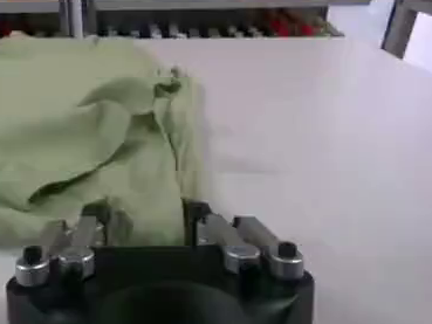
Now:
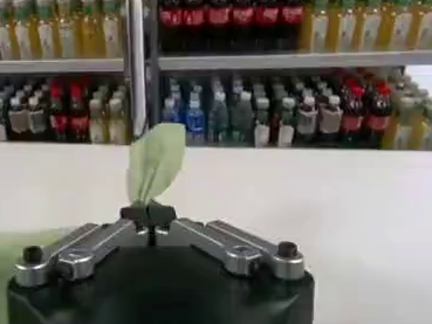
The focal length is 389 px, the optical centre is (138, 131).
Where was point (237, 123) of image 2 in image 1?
hidden
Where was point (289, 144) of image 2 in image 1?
hidden
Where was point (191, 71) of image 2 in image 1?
[128, 13]
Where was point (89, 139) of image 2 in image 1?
hidden
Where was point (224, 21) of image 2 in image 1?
out of view
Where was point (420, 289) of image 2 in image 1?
[324, 112]
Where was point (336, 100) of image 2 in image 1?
hidden
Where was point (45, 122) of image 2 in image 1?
out of view
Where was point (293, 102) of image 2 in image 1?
hidden
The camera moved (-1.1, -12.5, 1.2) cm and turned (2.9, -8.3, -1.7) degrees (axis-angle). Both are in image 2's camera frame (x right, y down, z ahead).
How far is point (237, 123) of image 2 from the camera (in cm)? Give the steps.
In image 1: hidden, so can't triangulate
Estimated depth ≈ 128.5 cm
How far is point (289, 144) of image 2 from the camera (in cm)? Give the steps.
In image 1: hidden, so can't triangulate
Estimated depth ≈ 127.6 cm
